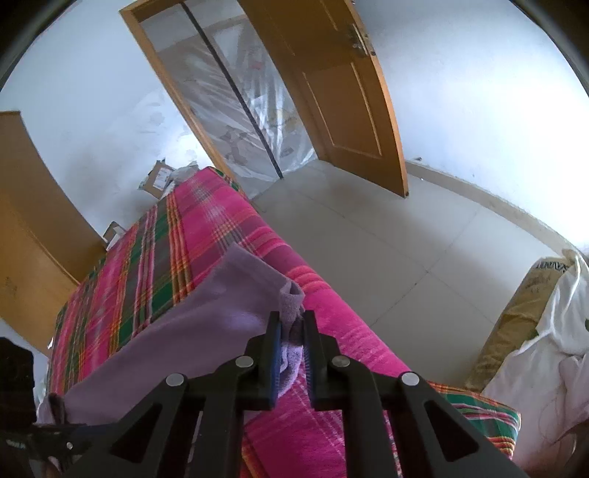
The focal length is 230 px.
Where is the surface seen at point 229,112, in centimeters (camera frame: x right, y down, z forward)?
(-48.5, -112.9, 143.5)

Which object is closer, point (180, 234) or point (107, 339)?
point (107, 339)

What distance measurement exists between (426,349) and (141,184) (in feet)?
5.590

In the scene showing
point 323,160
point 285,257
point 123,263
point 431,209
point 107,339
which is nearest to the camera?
point 285,257

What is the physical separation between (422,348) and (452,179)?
3.176 ft

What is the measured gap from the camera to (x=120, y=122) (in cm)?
88.7

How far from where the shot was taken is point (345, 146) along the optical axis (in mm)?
1400

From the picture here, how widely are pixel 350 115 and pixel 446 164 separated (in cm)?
63.6

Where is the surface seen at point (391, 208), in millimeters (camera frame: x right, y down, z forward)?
(557, -282, 1168)

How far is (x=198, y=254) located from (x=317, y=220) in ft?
3.790

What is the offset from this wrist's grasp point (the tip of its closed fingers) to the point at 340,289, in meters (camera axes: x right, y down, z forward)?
(0.210, 0.101, 0.851)

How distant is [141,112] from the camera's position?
0.930 m

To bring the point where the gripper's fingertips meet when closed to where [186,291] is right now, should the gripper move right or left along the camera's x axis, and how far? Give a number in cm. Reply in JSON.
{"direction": "left", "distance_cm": 11.2}

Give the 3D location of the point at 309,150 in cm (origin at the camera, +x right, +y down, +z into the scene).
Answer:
(15.2, -98.8, 191.2)

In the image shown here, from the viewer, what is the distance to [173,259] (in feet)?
0.911

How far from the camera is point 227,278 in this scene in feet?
0.540

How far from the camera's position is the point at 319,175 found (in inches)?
67.52

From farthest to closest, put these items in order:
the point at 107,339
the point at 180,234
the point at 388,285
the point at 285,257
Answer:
1. the point at 388,285
2. the point at 180,234
3. the point at 107,339
4. the point at 285,257

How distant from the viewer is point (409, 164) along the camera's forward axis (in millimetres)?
1242

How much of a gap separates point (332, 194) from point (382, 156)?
1.467 feet

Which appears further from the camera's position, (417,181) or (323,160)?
(323,160)

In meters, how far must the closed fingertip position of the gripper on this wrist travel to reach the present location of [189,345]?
0.080

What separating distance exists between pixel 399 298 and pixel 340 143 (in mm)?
1152

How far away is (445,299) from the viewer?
733mm

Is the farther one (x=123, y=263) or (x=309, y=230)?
(x=309, y=230)

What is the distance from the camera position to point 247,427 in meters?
0.104

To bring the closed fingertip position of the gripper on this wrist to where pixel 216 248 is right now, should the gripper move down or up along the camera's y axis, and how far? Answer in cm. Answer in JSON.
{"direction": "up", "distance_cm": 4.8}
